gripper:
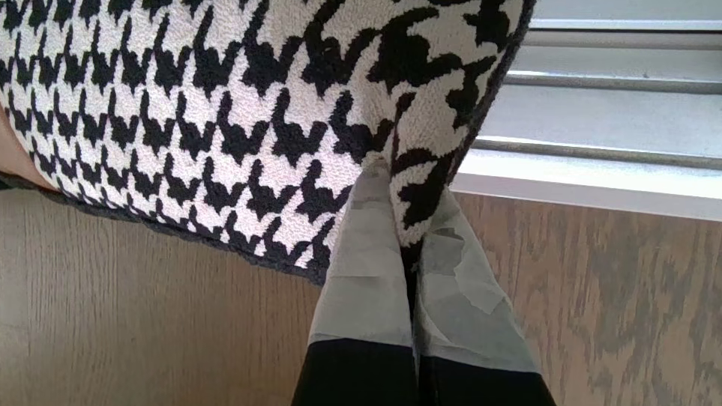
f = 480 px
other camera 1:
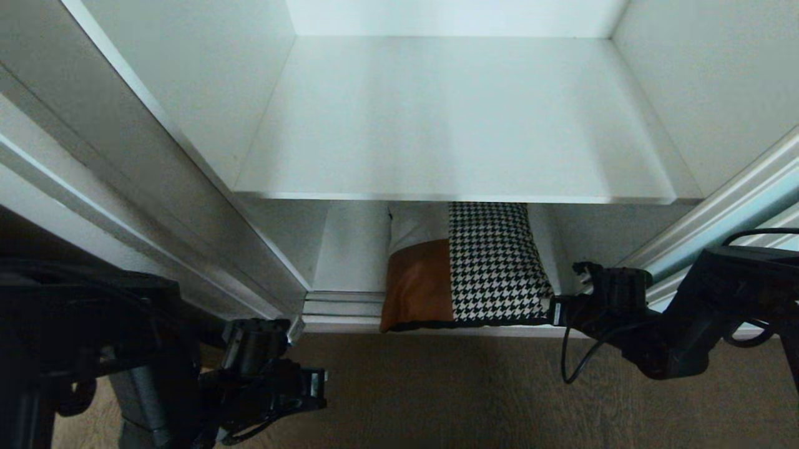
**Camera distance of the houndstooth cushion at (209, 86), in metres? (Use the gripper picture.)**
Around 0.156 meters.

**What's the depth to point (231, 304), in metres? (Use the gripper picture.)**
About 0.434 meters.

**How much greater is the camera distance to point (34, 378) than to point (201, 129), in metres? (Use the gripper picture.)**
Approximately 0.369 meters.

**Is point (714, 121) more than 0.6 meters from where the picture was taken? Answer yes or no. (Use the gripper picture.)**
No

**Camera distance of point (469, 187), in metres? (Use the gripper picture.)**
Close to 0.336 meters.

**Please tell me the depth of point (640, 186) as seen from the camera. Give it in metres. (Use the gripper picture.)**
Point (640, 186) sits about 0.288 meters away.

